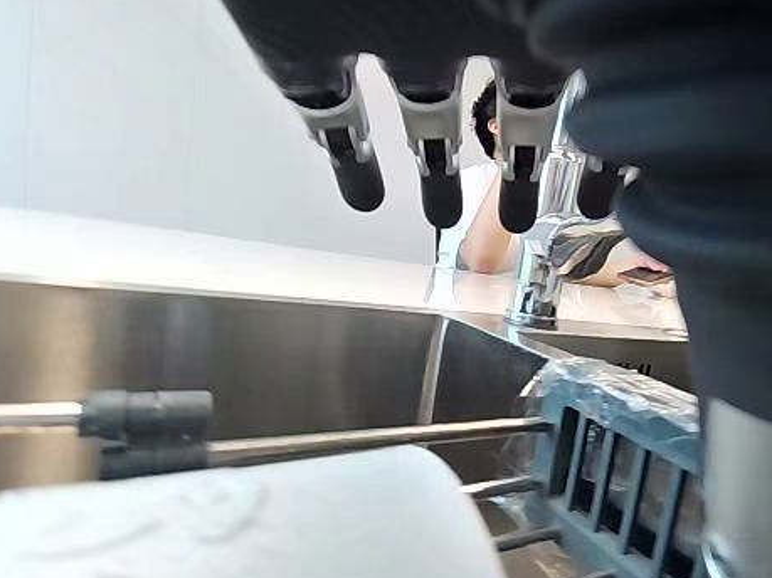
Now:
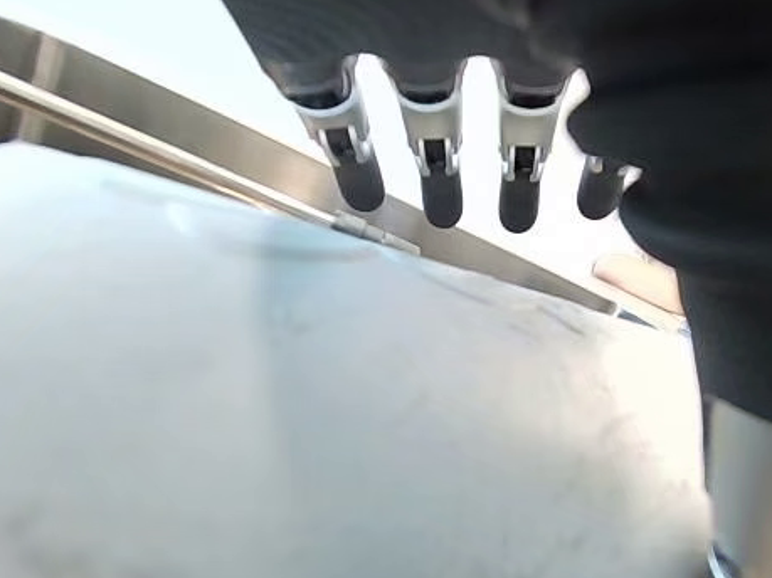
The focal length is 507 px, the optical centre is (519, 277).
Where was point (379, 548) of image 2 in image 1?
out of view
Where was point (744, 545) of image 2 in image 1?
on the gripper
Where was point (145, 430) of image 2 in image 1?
out of view
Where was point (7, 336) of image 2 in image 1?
out of view
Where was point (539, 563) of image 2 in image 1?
out of view
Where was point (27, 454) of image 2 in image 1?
out of view
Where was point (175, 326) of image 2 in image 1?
out of view
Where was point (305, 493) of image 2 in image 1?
out of view
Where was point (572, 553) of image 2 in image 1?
out of view
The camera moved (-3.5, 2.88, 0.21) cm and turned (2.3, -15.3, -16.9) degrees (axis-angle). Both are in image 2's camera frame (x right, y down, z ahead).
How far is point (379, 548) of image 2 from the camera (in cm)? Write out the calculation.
In image 1: out of view, so can't triangulate
Depth by eye ≈ 7.9 cm
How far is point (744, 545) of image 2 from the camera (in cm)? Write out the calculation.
In image 1: it moves with the camera, so can't triangulate
Depth by eye ≈ 8.0 cm
